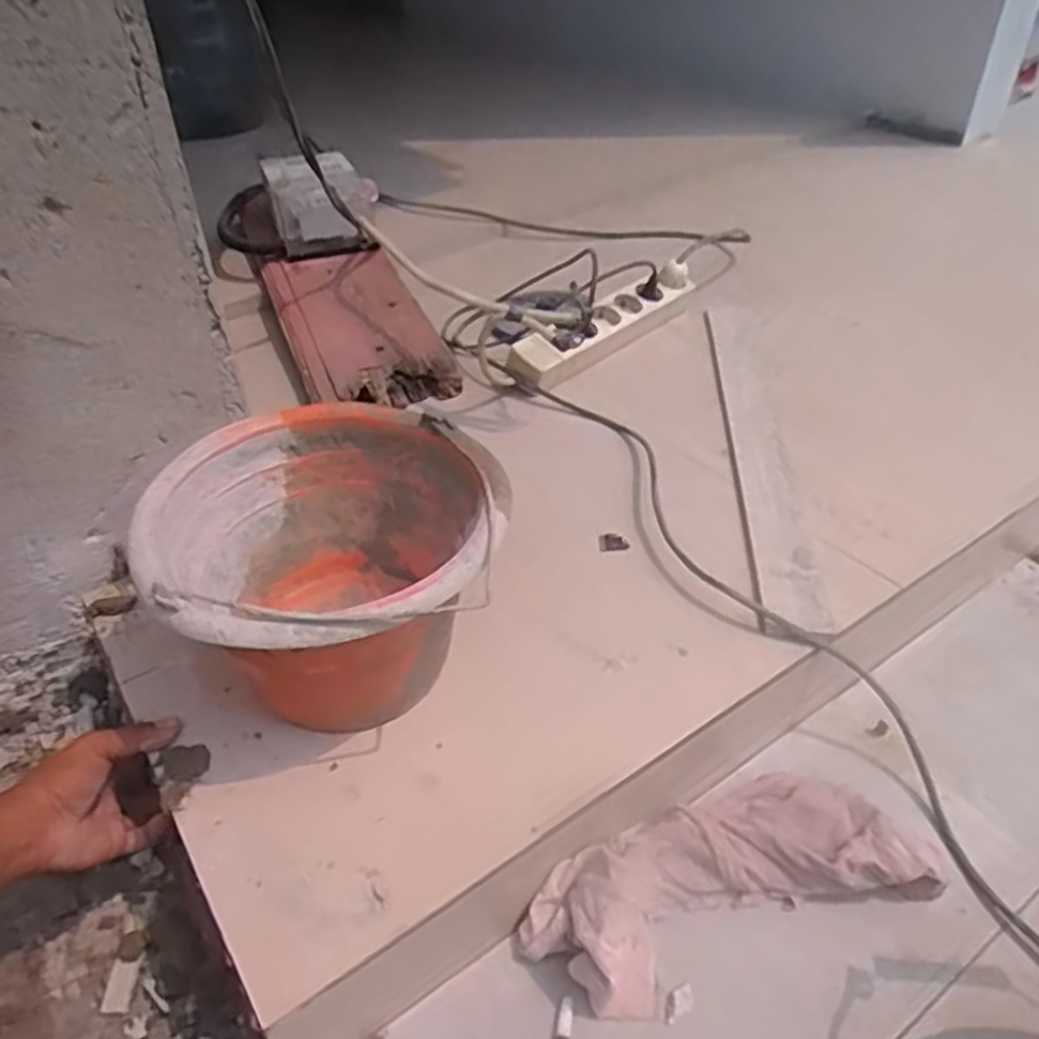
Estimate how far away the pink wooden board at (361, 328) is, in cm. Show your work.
Edges: (260, 266), (460, 393)
True size: about 31.2 cm
Size in the image = sqrt((460 - 260)^2 + (393 - 266)^2) = 237 px
Focal length: about 800 px
Distance from the camera = focal length * true size / size in the image = 800 * 31.2 / 237 = 105.3 cm
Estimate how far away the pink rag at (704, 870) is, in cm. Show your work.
Edges: (527, 958), (875, 804)
True size: about 26.6 cm
Size in the image = sqrt((875 - 527)^2 + (958 - 804)^2) = 381 px
Distance from the camera = focal length * true size / size in the image = 800 * 26.6 / 381 = 55.9 cm
